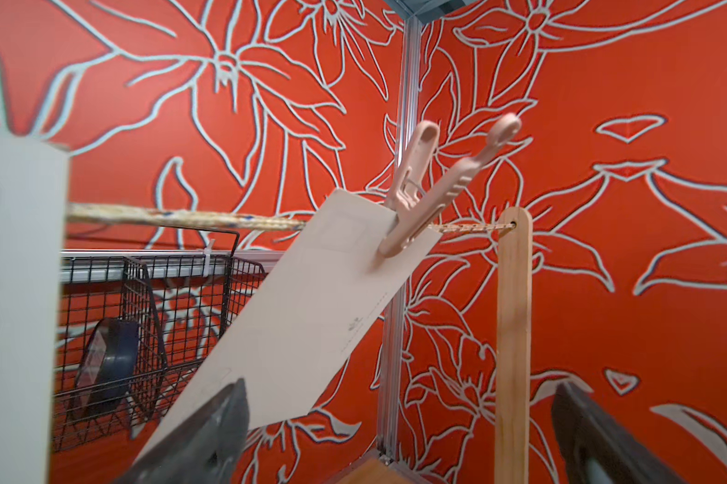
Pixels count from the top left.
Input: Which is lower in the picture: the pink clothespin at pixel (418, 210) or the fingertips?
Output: The fingertips.
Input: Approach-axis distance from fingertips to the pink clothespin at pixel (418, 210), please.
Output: 5.8 centimetres.
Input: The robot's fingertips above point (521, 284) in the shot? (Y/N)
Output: N.
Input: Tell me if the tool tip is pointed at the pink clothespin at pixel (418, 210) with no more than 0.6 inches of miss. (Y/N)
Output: N.
